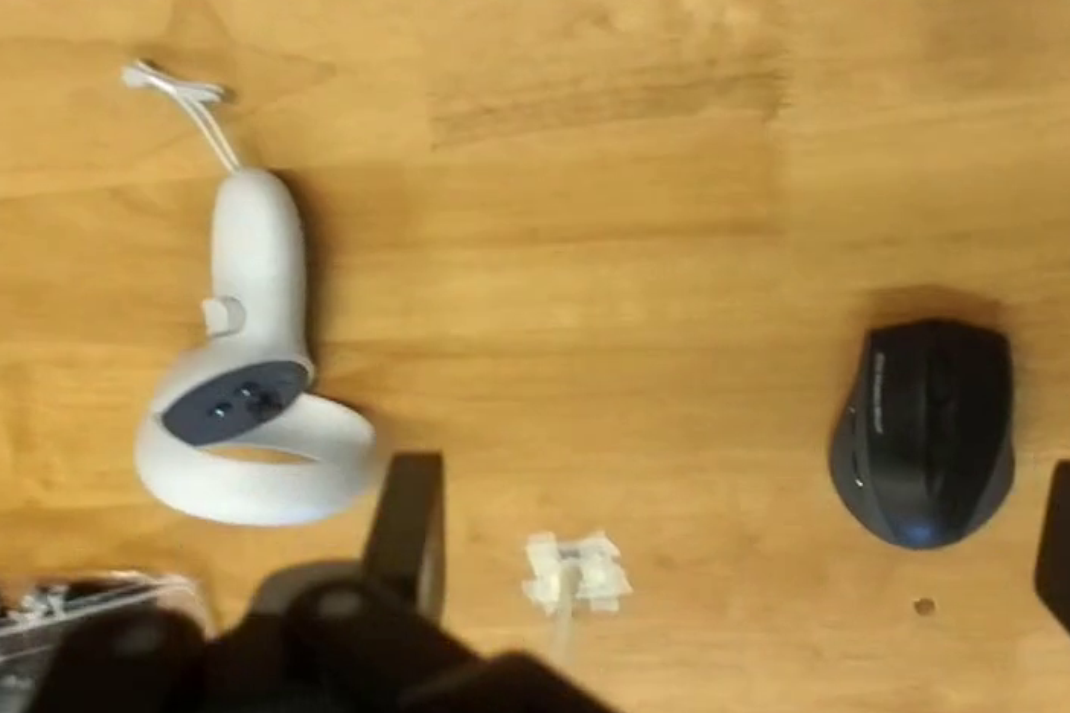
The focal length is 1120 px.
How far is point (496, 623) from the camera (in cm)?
53.4
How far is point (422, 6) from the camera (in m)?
0.418
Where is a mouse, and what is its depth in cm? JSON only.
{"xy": [919, 454], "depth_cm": 43.2}
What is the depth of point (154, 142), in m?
0.456
